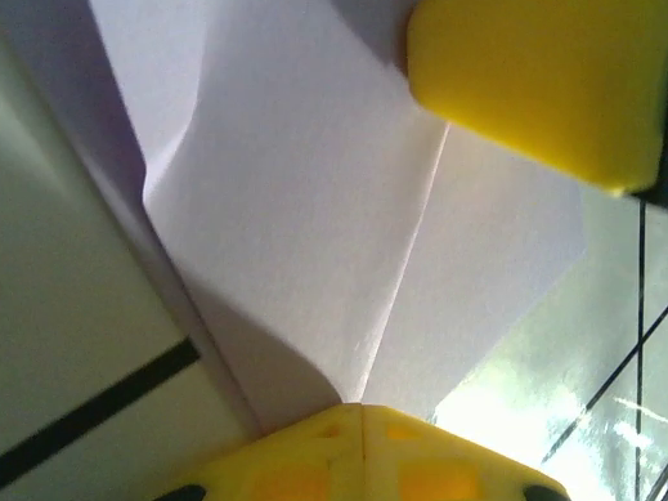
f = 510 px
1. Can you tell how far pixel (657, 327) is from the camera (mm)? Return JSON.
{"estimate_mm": 188}
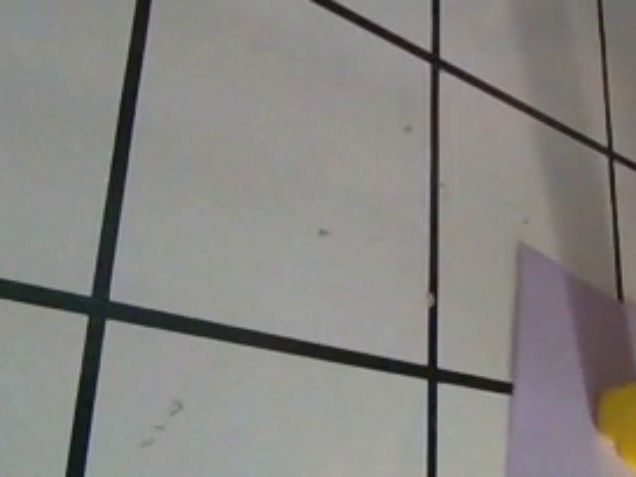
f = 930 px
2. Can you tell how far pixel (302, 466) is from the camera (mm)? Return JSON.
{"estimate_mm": 225}
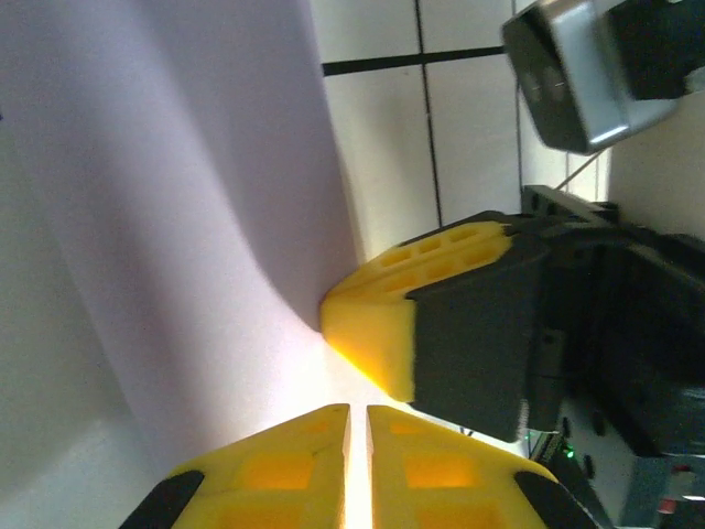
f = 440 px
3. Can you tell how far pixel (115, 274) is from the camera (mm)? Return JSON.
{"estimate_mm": 95}
